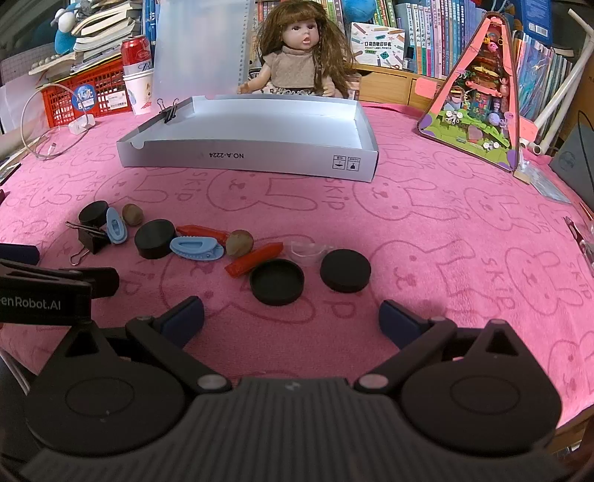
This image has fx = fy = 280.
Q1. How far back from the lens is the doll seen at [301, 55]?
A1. 437 mm

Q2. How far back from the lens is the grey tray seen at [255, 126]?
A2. 391 mm

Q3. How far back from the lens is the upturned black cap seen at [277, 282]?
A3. 173 mm

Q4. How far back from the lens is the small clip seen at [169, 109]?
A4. 377 mm

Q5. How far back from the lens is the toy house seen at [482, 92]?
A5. 316 mm

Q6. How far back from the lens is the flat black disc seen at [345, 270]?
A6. 177 mm

